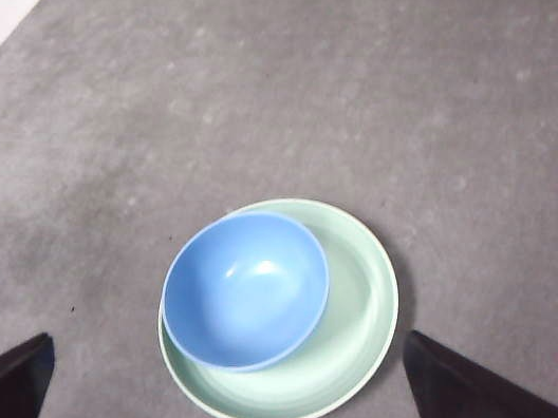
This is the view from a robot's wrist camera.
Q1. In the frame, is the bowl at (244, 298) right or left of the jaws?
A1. right

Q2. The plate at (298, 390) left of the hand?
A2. No

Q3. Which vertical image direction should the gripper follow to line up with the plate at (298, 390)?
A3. down

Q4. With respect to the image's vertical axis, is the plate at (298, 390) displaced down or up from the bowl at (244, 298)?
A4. down

